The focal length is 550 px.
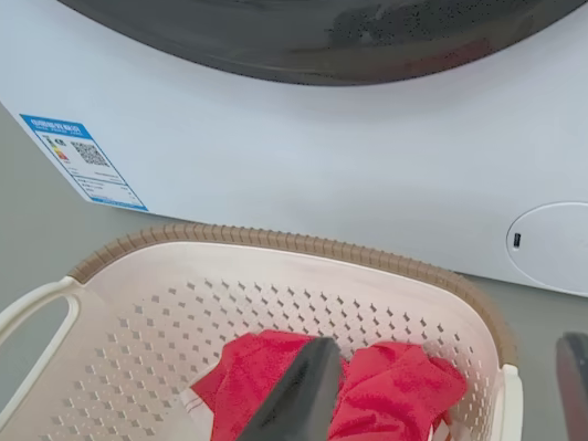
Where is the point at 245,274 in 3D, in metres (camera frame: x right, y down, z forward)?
(-0.033, 0.040, 0.415)

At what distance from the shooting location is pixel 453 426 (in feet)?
1.11

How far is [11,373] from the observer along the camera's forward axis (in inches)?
22.62

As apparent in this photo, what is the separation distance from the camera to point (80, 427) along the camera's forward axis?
41.7 centimetres

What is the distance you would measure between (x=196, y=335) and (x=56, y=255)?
0.793 feet

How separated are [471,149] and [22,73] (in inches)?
14.11

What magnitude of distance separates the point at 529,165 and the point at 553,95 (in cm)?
5.7

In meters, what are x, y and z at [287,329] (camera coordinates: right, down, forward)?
(-0.004, 0.089, 0.450)

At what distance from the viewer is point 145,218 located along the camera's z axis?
2.068 ft

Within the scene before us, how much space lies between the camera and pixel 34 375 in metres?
0.39

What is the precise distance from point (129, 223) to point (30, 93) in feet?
0.56

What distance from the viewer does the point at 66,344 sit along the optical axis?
408 millimetres

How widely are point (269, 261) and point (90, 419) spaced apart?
173 mm

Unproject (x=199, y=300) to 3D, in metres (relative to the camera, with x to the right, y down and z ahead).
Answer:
(-0.071, 0.063, 0.452)

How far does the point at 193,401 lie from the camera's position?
1.578ft

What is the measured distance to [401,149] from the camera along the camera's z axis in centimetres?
36.0

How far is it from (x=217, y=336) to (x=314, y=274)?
0.13m

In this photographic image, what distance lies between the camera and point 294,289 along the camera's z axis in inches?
16.10
